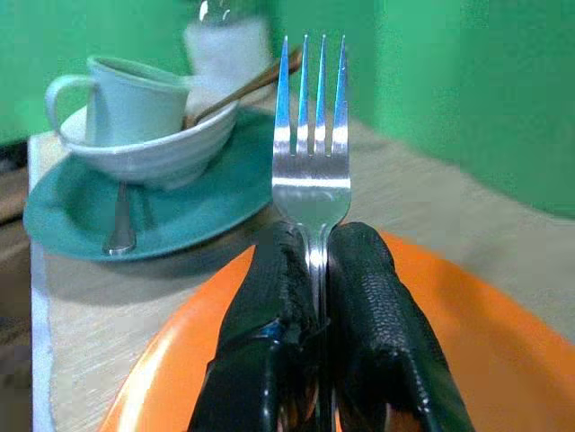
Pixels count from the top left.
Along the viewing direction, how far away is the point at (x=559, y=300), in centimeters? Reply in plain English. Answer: The point at (x=559, y=300) is at a depth of 19.0 cm.
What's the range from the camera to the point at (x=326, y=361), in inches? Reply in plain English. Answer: From the viewpoint of this photo, the point at (x=326, y=361) is 2.8 in away.
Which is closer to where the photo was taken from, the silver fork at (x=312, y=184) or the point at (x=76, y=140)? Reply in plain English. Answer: From the camera's viewpoint, the closer of the silver fork at (x=312, y=184) and the point at (x=76, y=140) is the silver fork at (x=312, y=184).
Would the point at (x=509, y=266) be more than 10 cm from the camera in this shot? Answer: yes
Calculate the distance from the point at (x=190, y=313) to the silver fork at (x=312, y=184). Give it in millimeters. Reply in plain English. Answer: The silver fork at (x=312, y=184) lies at a distance from the point at (x=190, y=313) of about 130 mm.
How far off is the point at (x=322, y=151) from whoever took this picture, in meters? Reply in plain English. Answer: The point at (x=322, y=151) is at a depth of 0.118 m.
